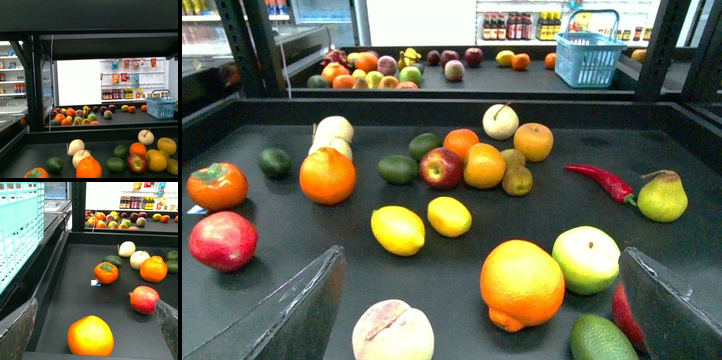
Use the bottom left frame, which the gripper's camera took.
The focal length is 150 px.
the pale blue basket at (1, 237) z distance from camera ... 22.6 centimeters.
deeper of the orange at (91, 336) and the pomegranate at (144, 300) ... The pomegranate.
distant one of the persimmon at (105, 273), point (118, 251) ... Point (118, 251).
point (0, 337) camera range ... 6.2 centimeters.
